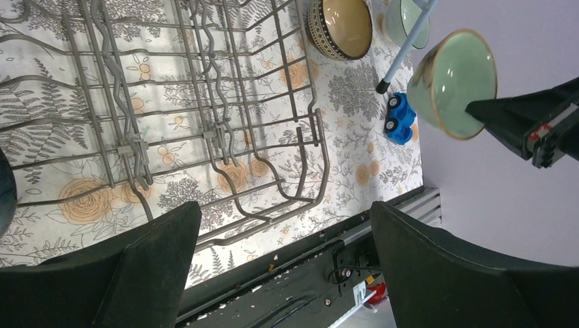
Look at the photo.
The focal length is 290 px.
How much is the width of the blue toy car located at <401, 114>?
around 5.4 cm
length the blue toy car located at <401, 114> please
around 9.5 cm
What's the camera depth reading for the green bowl located at <453, 81>?
around 34.8 cm
